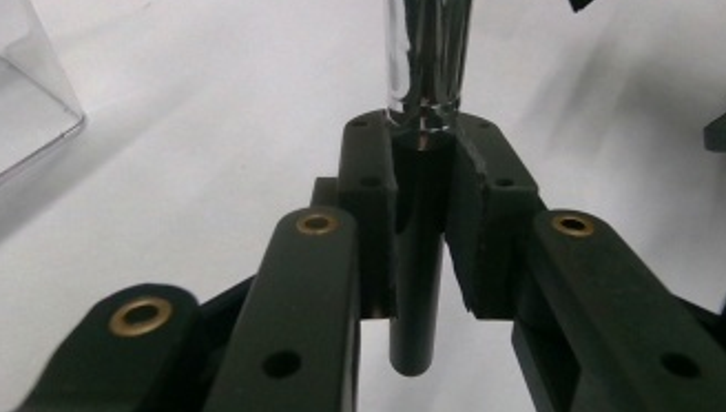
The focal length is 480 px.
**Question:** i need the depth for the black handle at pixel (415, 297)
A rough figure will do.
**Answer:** 12 centimetres.

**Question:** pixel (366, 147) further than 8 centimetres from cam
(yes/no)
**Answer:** Yes.

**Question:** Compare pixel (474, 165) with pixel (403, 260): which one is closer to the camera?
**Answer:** Pixel (474, 165).

